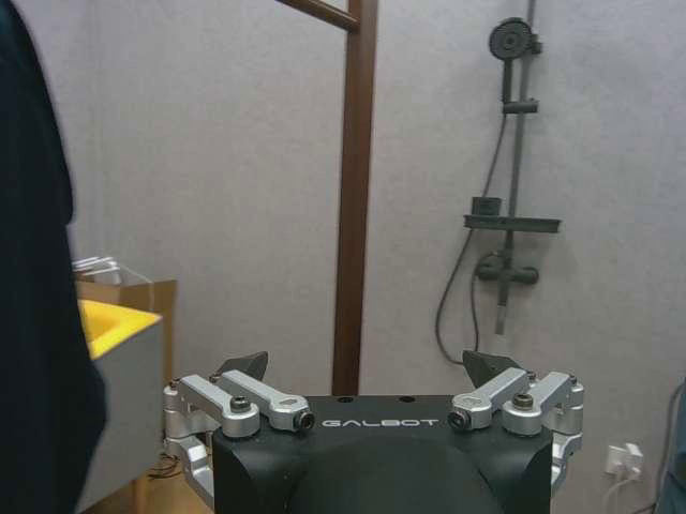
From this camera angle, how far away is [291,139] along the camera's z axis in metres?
1.690

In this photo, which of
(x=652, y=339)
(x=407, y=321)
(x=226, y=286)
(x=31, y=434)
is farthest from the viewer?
(x=226, y=286)

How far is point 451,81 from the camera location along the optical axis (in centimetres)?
142.7

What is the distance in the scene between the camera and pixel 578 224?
1308mm

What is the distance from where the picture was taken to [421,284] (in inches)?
59.56

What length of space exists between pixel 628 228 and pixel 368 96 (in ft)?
3.340

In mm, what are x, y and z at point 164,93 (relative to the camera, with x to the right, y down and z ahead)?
(-831, -784, 1933)

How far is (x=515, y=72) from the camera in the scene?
1332mm

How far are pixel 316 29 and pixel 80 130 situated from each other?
4.086ft

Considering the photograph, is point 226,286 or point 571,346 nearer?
point 571,346

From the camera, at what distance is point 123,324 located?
1.338 meters

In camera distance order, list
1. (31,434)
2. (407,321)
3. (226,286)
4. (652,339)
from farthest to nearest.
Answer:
(226,286) > (407,321) > (652,339) > (31,434)

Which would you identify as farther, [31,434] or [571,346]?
[571,346]

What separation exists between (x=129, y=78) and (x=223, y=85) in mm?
572

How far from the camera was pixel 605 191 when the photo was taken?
1.274 meters

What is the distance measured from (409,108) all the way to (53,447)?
1460mm

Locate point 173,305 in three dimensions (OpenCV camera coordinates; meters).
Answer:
(-0.801, 0.199, 1.964)

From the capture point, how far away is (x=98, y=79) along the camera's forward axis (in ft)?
6.853

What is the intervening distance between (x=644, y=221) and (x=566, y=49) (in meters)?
0.575

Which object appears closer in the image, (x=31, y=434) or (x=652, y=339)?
(x=31, y=434)

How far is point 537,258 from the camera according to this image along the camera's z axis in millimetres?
1360

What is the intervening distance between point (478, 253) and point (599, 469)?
0.785m

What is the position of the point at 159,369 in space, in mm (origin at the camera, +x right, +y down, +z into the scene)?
(-619, 357, 1402)
